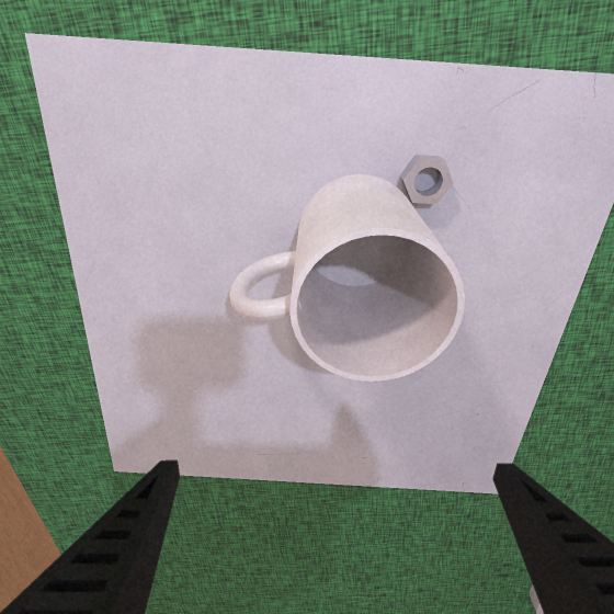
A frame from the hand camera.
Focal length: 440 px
am i right that point (337,610) is further from camera than the nut at (439,184)
a. Yes b. No
a
am i right that the mug at (363,283) is further from camera than point (48,510)
a. No b. Yes
a
am i right that point (492,438) is further from camera than point (168,542)
a. No b. Yes
a
am i right that point (269,194) is further from camera than point (13,594)
a. Yes b. No
b
What's the camera's distance to point (543,243)?
a. 7in b. 4in c. 11in
c
